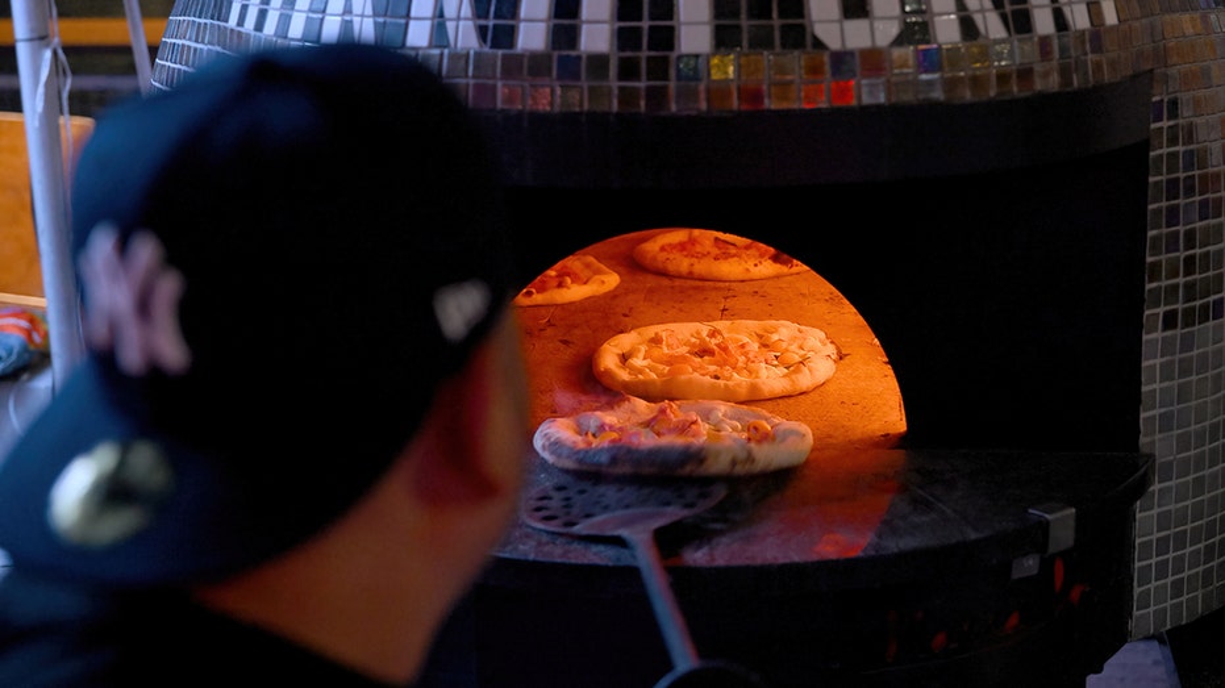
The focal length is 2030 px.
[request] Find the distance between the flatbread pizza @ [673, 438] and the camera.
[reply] approximately 209 cm
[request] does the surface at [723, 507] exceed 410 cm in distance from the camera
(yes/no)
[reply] no
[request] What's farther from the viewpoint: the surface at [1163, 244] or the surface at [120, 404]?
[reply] the surface at [1163, 244]
